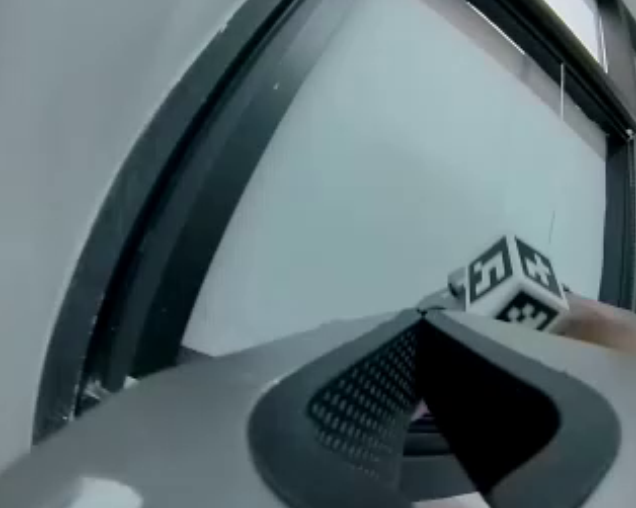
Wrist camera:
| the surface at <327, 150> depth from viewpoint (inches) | 15 |
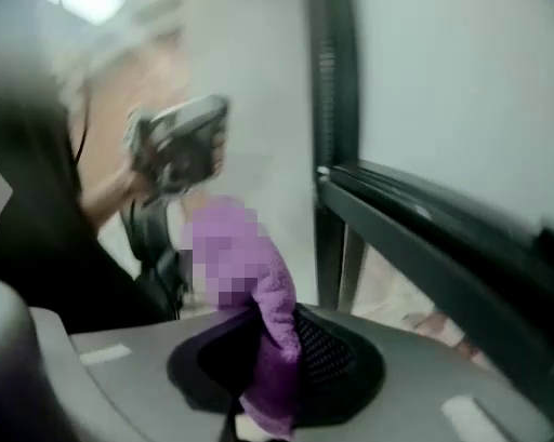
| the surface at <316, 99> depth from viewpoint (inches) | 11 |
